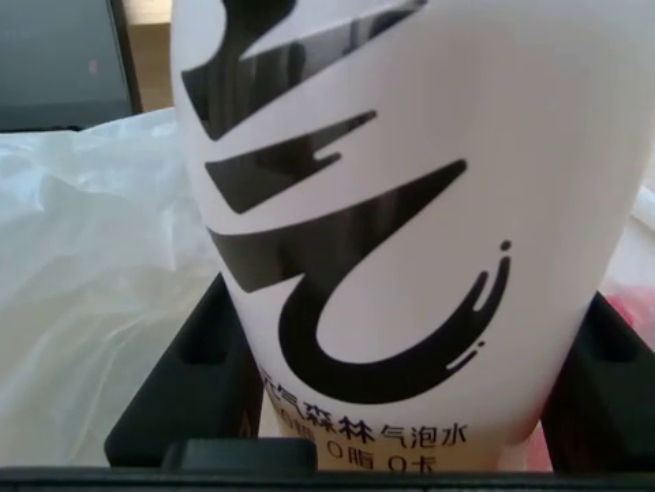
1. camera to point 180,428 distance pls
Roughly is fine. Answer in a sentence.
It's about 69mm away.
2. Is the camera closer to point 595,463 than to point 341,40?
Nope
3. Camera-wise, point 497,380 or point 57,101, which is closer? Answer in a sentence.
Point 497,380 is the nearer one.
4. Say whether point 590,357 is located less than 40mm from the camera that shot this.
Nope
